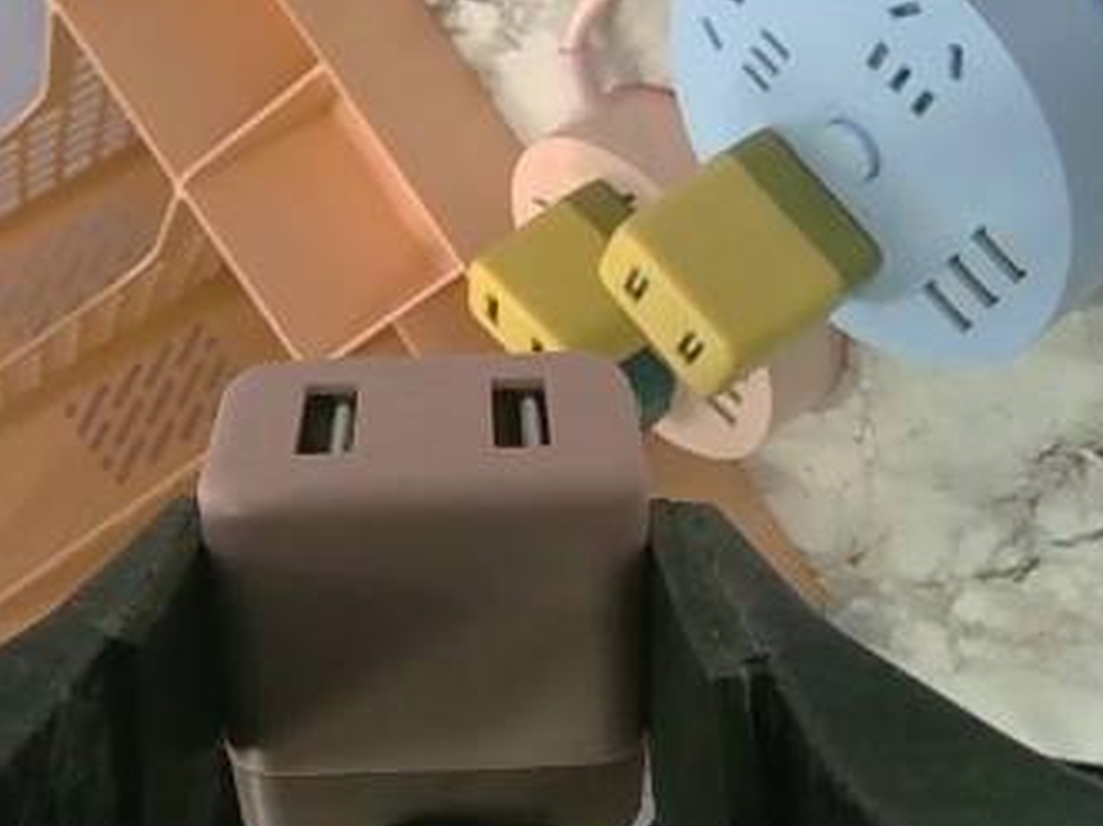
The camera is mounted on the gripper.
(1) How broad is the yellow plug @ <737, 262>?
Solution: Somewhere near 50 millimeters.
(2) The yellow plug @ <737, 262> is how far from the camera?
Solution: The camera is 303 millimeters from the yellow plug @ <737, 262>.
